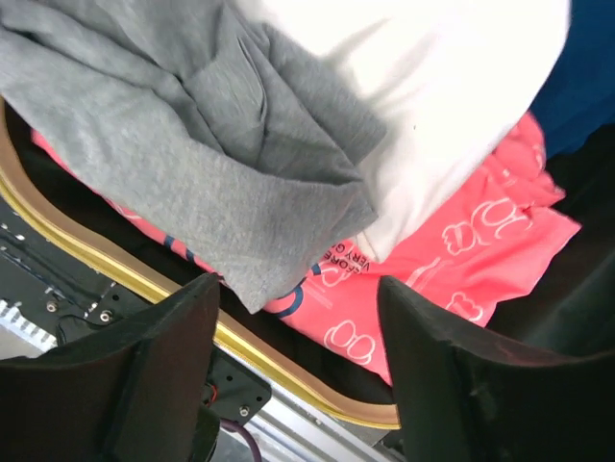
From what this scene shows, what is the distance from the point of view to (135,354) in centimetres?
7.6

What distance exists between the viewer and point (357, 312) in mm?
297

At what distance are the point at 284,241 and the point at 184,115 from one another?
0.092 metres

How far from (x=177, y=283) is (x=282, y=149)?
12.0cm

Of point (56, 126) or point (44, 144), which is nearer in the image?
point (56, 126)

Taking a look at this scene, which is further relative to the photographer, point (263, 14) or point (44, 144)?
point (44, 144)

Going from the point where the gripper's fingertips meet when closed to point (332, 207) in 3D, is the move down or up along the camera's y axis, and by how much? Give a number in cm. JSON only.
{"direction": "up", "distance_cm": 3.4}

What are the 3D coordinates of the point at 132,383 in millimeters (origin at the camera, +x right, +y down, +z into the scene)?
(-33, 29, 74)

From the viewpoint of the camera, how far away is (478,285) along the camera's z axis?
0.971 feet

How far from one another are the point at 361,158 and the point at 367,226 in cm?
4.6

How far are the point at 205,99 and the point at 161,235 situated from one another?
107 mm

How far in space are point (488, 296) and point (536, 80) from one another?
15.5cm

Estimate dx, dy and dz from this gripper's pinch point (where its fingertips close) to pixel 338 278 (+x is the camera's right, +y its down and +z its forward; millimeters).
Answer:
(31, 16, 150)

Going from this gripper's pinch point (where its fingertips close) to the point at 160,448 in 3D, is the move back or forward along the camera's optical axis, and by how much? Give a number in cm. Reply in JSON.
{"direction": "back", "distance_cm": 6.0}

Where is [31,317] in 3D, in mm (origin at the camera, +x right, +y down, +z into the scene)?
(-269, 81, 370)

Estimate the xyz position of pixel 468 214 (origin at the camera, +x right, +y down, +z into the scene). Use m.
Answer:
(0.118, -0.015, 0.268)

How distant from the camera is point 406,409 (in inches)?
4.17

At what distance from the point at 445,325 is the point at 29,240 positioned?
1.285 ft

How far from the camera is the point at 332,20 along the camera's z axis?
204mm

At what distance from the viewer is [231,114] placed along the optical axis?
21.9 centimetres

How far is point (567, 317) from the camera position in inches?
10.55

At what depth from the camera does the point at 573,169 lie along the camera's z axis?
0.302m

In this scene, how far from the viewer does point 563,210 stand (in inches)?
11.70

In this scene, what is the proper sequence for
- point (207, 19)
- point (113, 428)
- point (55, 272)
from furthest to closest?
1. point (55, 272)
2. point (207, 19)
3. point (113, 428)

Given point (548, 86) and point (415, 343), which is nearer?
point (415, 343)

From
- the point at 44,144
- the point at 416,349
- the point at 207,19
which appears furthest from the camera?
the point at 44,144

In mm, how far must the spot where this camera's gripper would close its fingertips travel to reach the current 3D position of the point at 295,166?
99
